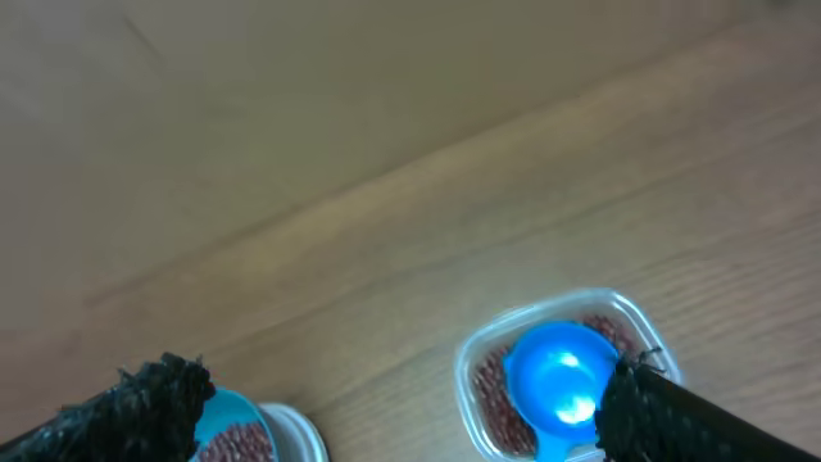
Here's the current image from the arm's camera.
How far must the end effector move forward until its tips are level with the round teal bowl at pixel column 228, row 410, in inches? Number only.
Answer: 8.4
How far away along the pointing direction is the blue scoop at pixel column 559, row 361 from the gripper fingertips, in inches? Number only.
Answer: 8.0
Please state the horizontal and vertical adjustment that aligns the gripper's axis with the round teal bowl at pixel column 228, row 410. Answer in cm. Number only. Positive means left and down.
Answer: [17.1, 24.8]
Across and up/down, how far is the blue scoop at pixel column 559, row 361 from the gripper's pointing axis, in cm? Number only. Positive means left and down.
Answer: [-12.8, 17.7]
